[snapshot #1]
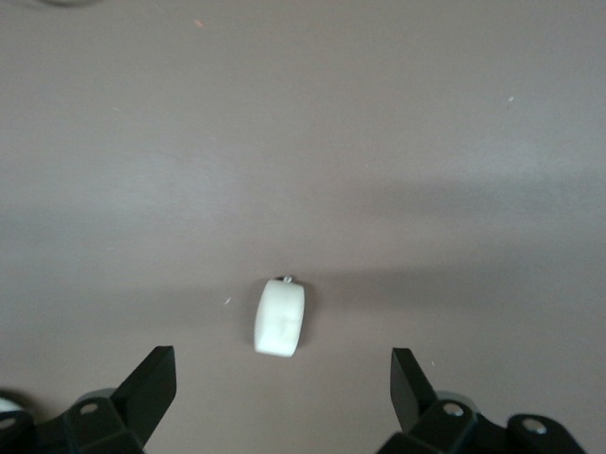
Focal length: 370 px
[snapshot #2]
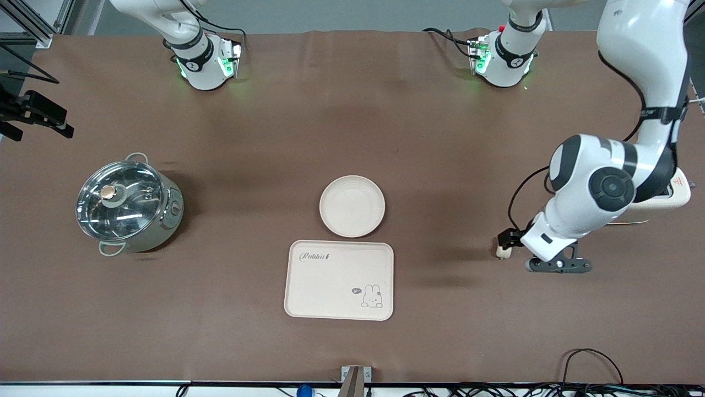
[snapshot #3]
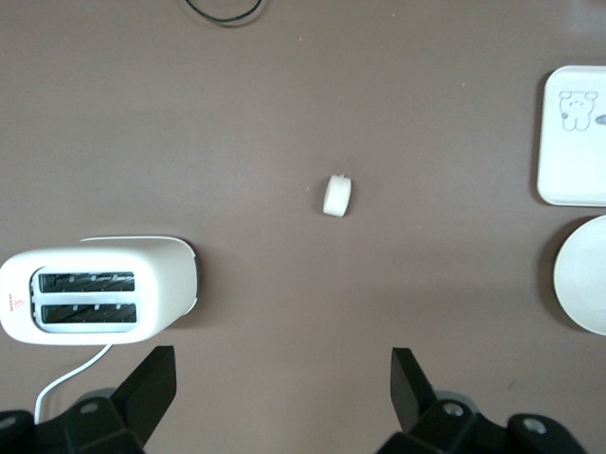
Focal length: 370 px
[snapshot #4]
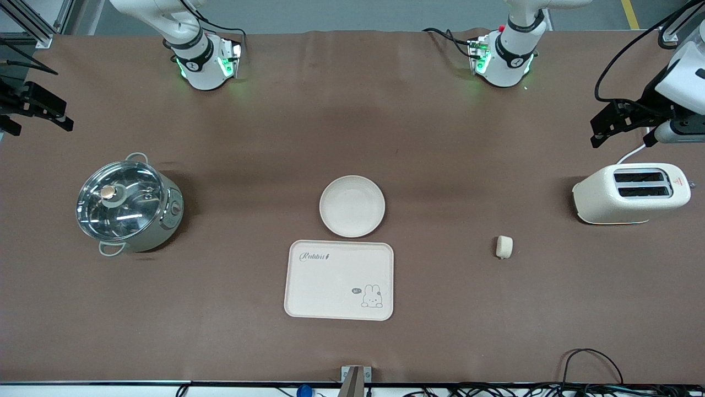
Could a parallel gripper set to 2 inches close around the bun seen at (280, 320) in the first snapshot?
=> Yes.
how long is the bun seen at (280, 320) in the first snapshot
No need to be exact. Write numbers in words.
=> Three inches.
